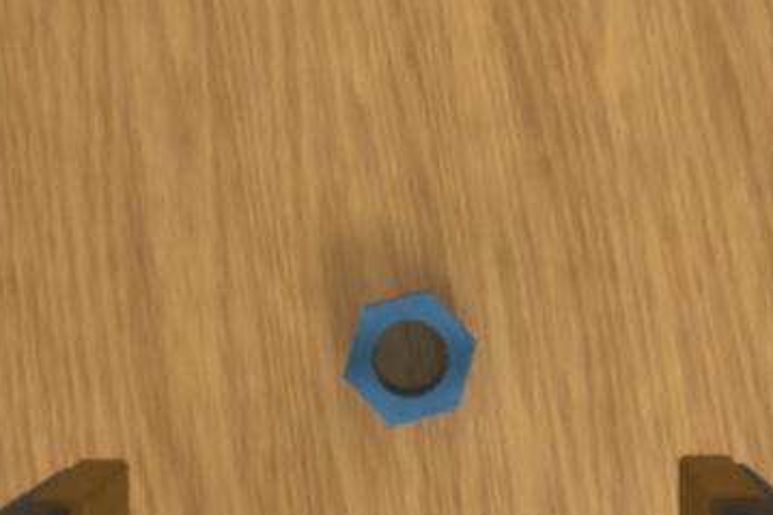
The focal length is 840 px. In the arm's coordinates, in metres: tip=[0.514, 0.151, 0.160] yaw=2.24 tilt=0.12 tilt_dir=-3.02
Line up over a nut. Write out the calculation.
Nut: pixel (425, 395)
Where the gripper would land: (405, 399)
Error right in the image ≈ 0.006 m
Error up in the image ≈ 0.001 m
Image right, in the arm's axes = (cos(yaw), sin(yaw)) = (cos(2.24), sin(2.24)) = (-0.620, 0.784)
Image up, in the arm's axes = (-sin(yaw), cos(yaw)) = (-0.784, -0.620)
Move = error right * image right + error up * image up = 0.006 * (-0.620, 0.784) + 0.001 * (-0.784, -0.620) = (-0.005, 0.004) m
Goal = tip + move = (0.514, 0.151) + (-0.005, 0.004) = (0.509, 0.155) m
Distance to move = sqrt((-0.005)^2 + 0.004^2) = 0.006 m
Lined up to begin with (within 0.02 m)? 0.006 < 0.02, so yes
